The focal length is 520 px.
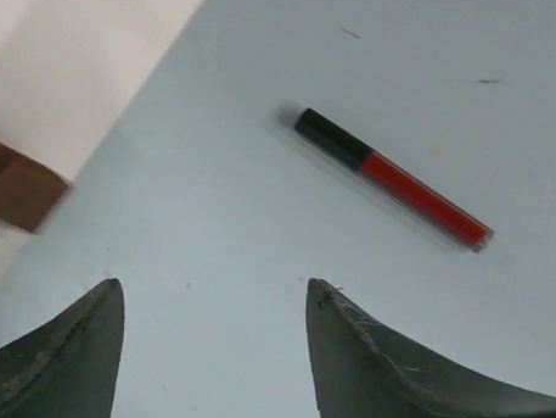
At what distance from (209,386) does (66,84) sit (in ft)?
0.527

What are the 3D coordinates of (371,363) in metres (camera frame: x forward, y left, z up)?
(0.087, -0.015, -0.025)

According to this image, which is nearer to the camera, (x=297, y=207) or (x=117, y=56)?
(x=117, y=56)

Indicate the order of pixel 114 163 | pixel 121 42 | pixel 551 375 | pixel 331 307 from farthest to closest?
pixel 114 163 > pixel 551 375 > pixel 121 42 > pixel 331 307

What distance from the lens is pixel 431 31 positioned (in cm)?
27.2

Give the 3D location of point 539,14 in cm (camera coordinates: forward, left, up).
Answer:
(26.9, -12.5, 9.3)

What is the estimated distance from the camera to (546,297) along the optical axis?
248mm

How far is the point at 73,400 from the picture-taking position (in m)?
0.092

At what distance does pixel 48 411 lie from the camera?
78mm

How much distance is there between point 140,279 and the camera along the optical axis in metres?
0.262

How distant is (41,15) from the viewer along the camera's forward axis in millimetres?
132

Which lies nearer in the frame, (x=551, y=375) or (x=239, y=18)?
(x=551, y=375)

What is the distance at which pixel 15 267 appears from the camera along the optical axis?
0.268 metres

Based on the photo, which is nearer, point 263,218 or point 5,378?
point 5,378

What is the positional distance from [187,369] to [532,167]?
0.190 meters

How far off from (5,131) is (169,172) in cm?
12.7

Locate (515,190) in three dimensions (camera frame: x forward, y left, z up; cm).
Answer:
(25.7, -10.9, 0.8)

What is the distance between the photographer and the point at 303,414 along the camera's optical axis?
247mm

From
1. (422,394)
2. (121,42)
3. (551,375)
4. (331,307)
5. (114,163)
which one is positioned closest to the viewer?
(422,394)

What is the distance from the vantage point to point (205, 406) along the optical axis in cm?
25.0

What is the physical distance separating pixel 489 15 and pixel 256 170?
0.136 meters

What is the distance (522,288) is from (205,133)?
169 millimetres
